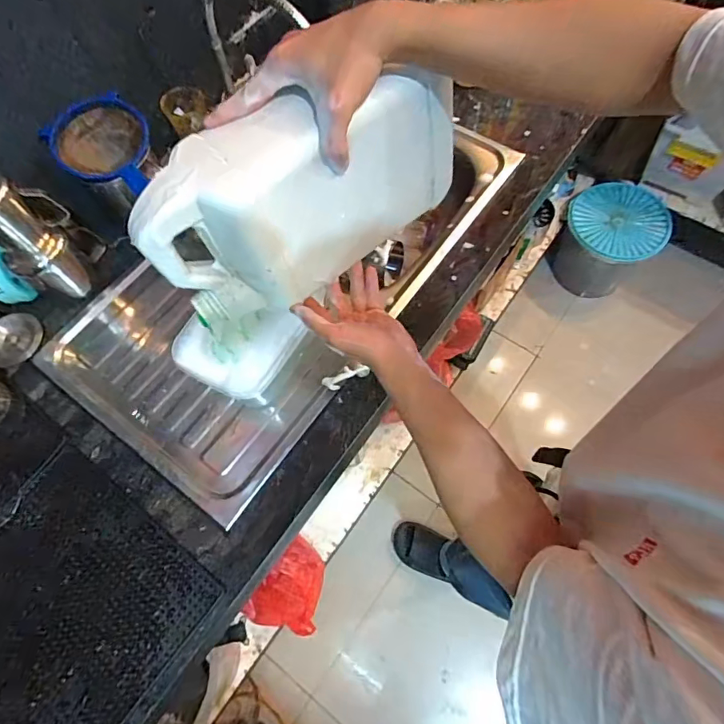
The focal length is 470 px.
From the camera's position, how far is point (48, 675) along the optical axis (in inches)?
21.40

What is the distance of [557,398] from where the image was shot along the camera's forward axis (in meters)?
1.538

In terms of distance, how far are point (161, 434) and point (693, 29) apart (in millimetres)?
678

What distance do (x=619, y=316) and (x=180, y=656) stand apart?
178.8 centimetres

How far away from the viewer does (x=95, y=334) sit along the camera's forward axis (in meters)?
0.808

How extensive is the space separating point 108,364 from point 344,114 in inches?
20.57

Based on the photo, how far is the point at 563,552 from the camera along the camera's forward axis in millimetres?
348

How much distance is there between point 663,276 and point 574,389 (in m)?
0.594

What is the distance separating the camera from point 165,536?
23.15 inches

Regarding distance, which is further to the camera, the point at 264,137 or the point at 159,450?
the point at 159,450

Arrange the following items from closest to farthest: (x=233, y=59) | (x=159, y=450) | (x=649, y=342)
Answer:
(x=159, y=450)
(x=233, y=59)
(x=649, y=342)

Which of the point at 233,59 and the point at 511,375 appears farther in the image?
the point at 511,375

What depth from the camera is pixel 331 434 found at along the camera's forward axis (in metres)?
0.639

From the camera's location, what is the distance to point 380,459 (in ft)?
4.333

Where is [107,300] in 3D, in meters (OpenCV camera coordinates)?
(-0.409, -0.099, 0.759)

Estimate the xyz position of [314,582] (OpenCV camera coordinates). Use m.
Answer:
(-0.110, 0.511, 1.099)

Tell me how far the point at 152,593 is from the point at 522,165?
2.774 ft

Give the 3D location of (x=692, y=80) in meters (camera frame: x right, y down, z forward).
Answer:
(0.227, -0.194, 0.326)

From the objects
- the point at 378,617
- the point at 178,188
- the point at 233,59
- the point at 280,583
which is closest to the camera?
the point at 178,188

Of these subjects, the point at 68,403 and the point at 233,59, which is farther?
the point at 233,59

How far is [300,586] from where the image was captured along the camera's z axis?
108.8cm

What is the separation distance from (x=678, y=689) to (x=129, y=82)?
3.061 feet

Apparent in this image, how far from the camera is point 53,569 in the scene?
1.915 feet
